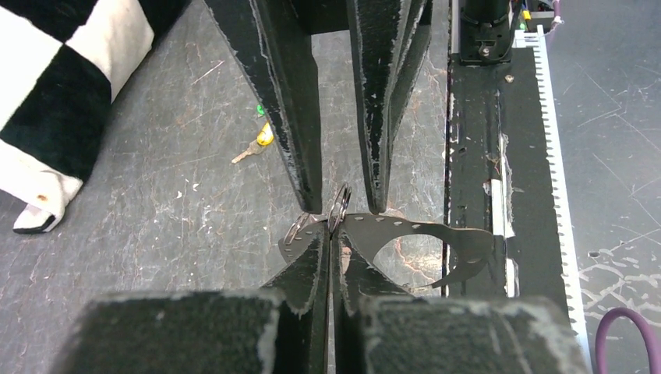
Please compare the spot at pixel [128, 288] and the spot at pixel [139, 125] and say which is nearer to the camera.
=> The spot at pixel [128, 288]
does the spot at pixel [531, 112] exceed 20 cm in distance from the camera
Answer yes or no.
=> Yes
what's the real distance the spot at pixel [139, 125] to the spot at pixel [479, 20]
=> Approx. 54.7 cm
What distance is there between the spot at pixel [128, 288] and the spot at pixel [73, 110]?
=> Approx. 25.6 cm
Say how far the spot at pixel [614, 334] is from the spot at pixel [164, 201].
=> Approx. 52.7 cm
